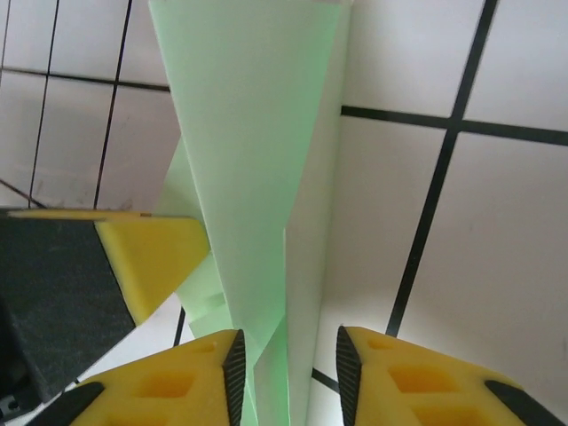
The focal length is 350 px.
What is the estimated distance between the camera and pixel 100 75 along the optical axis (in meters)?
0.229

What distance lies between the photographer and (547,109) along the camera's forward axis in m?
0.097

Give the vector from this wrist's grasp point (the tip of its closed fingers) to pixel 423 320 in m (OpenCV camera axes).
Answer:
(0.044, 0.000, 0.021)

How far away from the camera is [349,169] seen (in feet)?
0.426

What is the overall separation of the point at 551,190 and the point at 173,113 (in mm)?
168

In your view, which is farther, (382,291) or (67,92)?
(67,92)

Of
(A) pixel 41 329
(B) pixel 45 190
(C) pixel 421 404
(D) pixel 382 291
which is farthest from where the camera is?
(B) pixel 45 190

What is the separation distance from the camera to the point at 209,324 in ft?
0.535

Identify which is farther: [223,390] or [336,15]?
[336,15]

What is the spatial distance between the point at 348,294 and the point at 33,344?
10.1cm

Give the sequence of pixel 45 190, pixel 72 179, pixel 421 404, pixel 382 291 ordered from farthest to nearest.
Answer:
pixel 45 190
pixel 72 179
pixel 382 291
pixel 421 404

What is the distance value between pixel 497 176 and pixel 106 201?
0.213 meters

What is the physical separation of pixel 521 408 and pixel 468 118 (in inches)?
3.27

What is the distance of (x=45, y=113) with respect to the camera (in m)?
0.273

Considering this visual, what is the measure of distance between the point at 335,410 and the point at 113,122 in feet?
0.667

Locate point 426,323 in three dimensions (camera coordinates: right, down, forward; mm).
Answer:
(47, 35, 114)

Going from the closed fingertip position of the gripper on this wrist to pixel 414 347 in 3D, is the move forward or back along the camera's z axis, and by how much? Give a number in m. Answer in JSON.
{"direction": "back", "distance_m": 0.017}

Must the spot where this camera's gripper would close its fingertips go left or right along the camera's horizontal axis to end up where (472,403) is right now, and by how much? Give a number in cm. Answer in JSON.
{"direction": "right", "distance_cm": 2.9}

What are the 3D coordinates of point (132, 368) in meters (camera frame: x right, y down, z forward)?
(-0.030, 0.030, 0.070)

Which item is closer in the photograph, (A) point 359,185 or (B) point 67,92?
(A) point 359,185

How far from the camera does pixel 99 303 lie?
0.347 feet

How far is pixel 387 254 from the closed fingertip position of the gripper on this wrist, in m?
0.049

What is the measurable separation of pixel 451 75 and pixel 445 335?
8.3cm

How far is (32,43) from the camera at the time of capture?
0.950 ft

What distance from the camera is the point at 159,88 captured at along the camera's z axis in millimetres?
194

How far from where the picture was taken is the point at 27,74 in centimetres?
29.5

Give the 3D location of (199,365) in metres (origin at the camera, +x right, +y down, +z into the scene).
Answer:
(-0.017, 0.030, 0.071)
